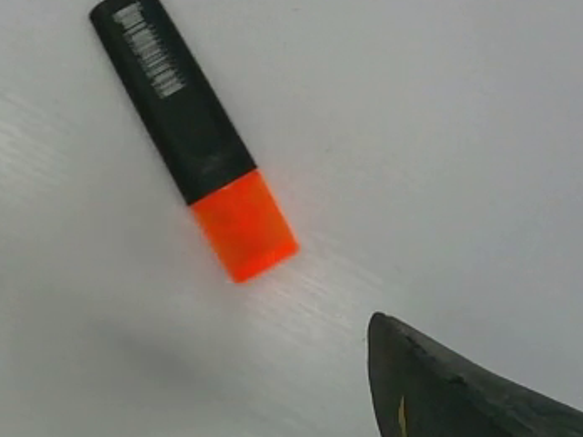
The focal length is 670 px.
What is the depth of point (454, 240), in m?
0.241
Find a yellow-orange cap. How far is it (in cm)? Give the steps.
Position in the image: (240, 218)
Opposite edges: (223, 187), (267, 266)
Apparent span = √((267 - 223)² + (266 - 187)²) = 90 px
Physical span ≈ 3.0 cm
Distance from the camera = focal length × physical span / apparent span = 670 × 3.0 / 90 = 22.3 cm
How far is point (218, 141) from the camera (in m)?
0.218
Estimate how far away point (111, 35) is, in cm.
22.1
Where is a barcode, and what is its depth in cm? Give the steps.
Position in the image: (139, 34)
Opposite edges: (124, 7), (173, 93)
Apparent span = √((173 - 124)² + (93 - 7)²) = 99 px
Physical span ≈ 3.4 cm
Distance from the camera = focal length × physical span / apparent span = 670 × 3.4 / 99 = 23.0 cm
